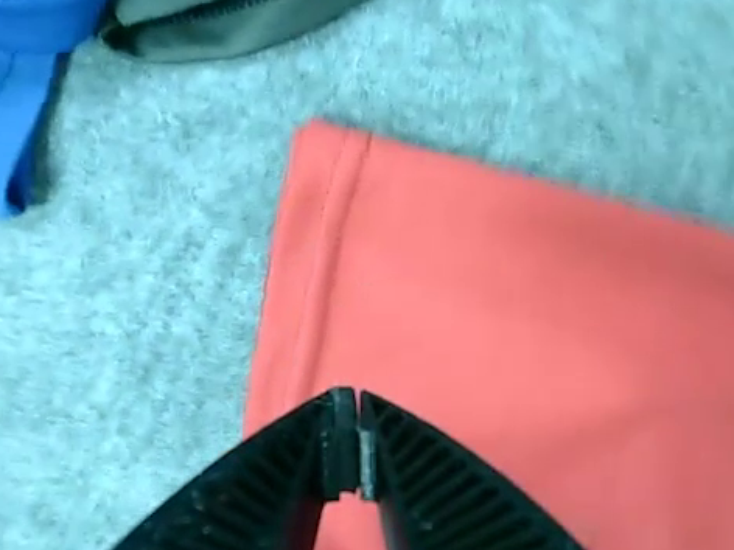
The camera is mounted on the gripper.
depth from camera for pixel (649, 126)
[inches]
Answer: 8.0
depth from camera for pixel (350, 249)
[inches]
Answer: 8.3
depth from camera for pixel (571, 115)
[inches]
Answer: 8.0
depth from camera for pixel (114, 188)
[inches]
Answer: 8.1
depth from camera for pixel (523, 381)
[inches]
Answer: 8.7
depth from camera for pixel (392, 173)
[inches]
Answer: 8.1
